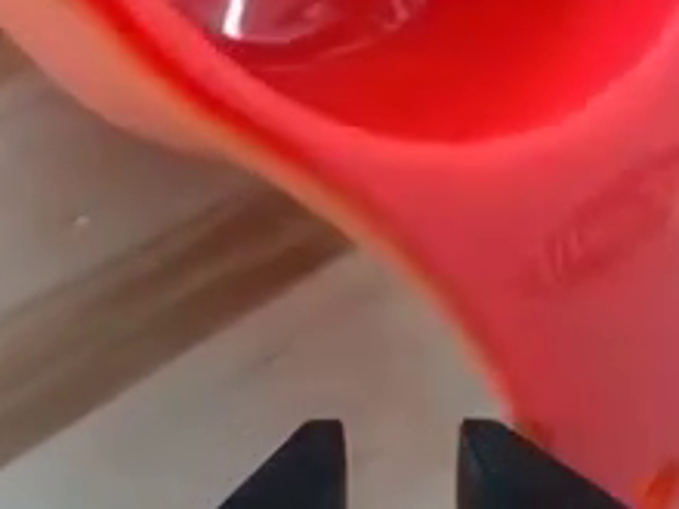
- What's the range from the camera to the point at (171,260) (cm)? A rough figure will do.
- The camera is separated from the point at (171,260) by 14cm.
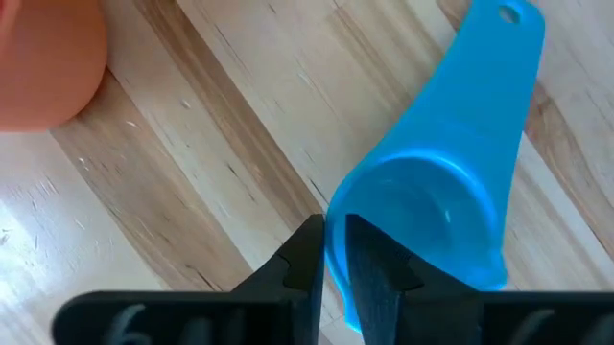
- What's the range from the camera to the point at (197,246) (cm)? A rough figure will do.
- The camera is separated from the point at (197,246) by 15cm.
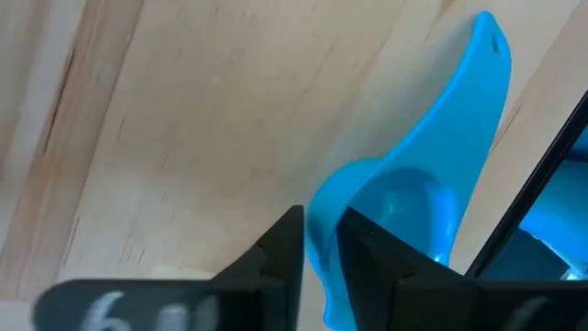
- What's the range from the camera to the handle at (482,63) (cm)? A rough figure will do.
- The camera is separated from the handle at (482,63) by 12cm.
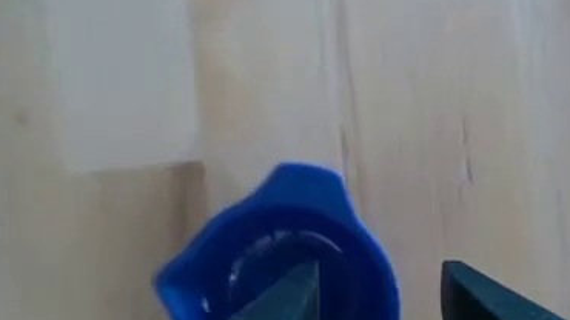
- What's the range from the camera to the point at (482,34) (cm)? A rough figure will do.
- The camera is separated from the point at (482,34) by 13cm.
